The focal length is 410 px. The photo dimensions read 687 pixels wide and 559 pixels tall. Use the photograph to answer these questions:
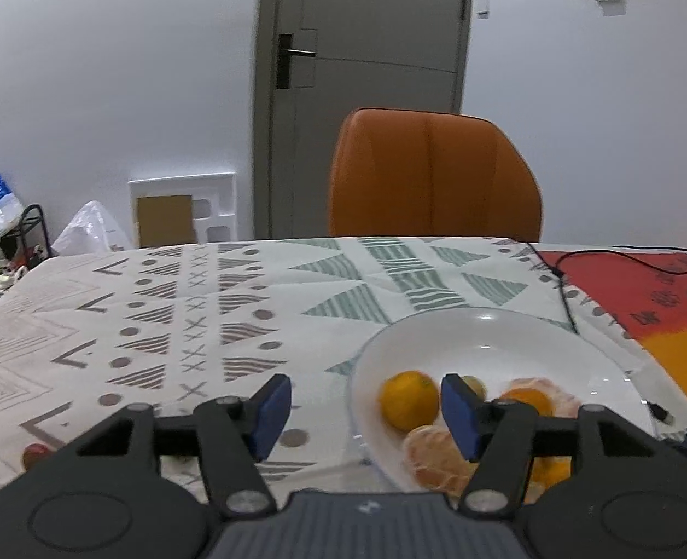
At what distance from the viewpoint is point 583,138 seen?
100.0cm

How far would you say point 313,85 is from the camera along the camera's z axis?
1.545m

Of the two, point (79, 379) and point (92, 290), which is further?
point (92, 290)

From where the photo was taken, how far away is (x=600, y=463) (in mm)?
60

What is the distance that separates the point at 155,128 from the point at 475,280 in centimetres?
152.7

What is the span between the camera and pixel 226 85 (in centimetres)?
147.1

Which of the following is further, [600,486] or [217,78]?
[217,78]

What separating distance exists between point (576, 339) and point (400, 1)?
1678 millimetres

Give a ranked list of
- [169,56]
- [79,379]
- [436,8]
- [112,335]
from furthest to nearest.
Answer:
1. [436,8]
2. [169,56]
3. [112,335]
4. [79,379]

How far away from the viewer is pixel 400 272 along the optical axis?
45.2 cm

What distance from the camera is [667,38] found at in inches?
23.96

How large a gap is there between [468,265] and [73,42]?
178.0 cm

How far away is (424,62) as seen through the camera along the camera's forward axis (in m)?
1.575

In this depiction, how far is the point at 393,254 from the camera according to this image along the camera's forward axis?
50.8cm

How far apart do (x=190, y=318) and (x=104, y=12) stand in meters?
1.645

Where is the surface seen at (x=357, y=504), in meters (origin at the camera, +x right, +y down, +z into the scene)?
(0.002, 0.036, 0.058)

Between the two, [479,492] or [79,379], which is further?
[79,379]

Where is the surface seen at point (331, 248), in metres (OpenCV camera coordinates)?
(-0.015, -0.038, 0.512)

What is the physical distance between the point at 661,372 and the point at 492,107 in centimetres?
144.3

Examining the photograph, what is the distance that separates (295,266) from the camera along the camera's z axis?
0.460 meters

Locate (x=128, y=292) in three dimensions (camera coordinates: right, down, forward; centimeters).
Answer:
(-23.1, 1.3, 39.4)

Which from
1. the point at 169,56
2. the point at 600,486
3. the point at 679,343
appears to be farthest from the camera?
the point at 169,56

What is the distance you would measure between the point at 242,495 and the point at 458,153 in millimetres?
858
